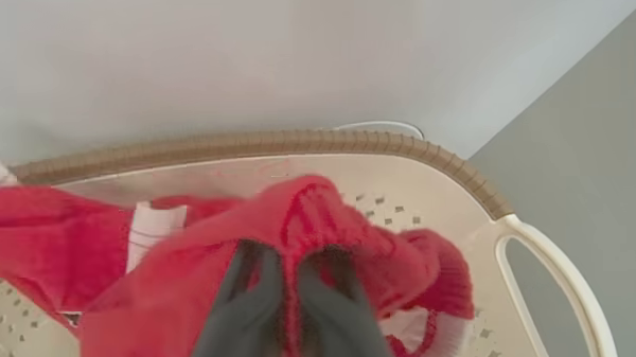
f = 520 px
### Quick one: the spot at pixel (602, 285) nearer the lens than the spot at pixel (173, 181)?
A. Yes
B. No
B

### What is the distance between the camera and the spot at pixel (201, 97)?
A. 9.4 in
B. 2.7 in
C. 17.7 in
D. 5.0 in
A

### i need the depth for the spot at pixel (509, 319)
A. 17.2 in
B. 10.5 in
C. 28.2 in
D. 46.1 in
B

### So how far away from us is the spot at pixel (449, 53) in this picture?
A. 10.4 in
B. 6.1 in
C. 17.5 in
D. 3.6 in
A

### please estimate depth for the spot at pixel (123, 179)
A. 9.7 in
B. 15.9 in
A

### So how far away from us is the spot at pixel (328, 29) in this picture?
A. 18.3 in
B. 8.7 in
B

